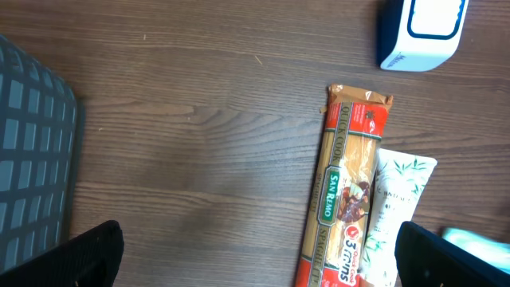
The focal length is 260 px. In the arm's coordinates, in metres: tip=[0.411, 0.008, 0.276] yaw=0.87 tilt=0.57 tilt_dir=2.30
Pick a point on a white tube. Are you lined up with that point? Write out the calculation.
White tube: pixel (404, 170)
Going straight down, the gripper lands at: (237, 187)
Offset right in the image ≈ 0.231 m
Offset up in the image ≈ 0.026 m
Image right, in the arm's axes = (cos(yaw), sin(yaw)) = (cos(0.87), sin(0.87)) = (0.645, 0.764)
Image up, in the arm's axes = (-sin(yaw), cos(yaw)) = (-0.764, 0.645)
Move = offset right × image right + offset up × image up = 0.231 × (0.645, 0.764) + 0.026 × (-0.764, 0.645) = (0.129, 0.193) m
New position = tip + move = (0.411, 0.008) + (0.129, 0.193) = (0.540, 0.201) m
Distance to move = √(0.129² + 0.193²) = 0.232 m
Lined up (within 0.02 m)? 0.232 ≥ 0.02, so no
